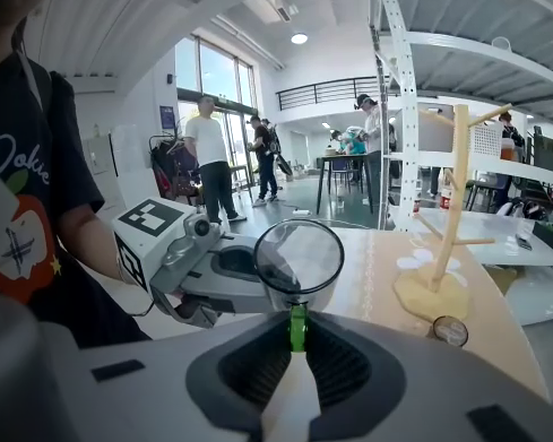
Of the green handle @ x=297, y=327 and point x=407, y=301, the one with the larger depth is point x=407, y=301.
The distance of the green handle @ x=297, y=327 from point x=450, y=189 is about 1167 mm.
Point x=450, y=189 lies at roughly 681 mm from the camera.
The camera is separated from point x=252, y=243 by 187 mm.
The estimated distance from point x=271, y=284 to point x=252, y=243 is 86 mm.
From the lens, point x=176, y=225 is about 159 mm away.
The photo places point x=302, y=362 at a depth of 197 mm.
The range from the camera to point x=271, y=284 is 106 mm.
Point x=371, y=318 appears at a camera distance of 240 mm.
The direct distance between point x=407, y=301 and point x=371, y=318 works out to 79 mm.
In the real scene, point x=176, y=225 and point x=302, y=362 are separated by 240 mm, point to point.
